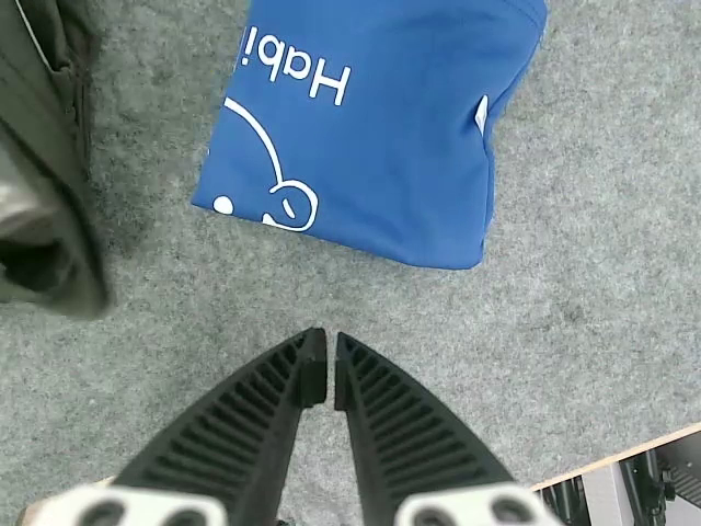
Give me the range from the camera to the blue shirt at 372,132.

25.4 cm or so.

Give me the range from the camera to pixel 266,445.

9.3 cm or so.

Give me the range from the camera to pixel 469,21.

25.1 cm or so.

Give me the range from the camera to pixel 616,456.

32.9 cm or so.

